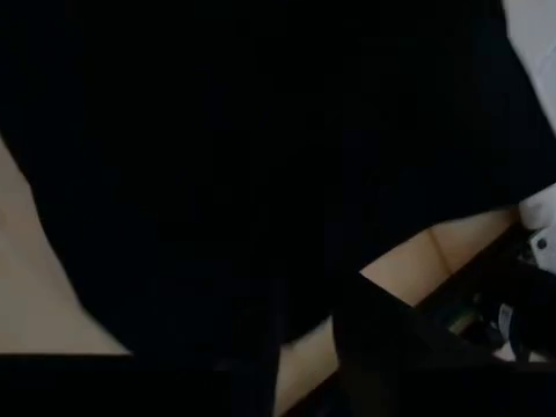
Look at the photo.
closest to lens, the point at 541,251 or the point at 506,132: The point at 506,132
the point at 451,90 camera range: 23.3 centimeters
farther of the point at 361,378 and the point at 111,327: The point at 111,327
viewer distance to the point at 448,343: 6.2 centimeters
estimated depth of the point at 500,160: 25.3 centimeters
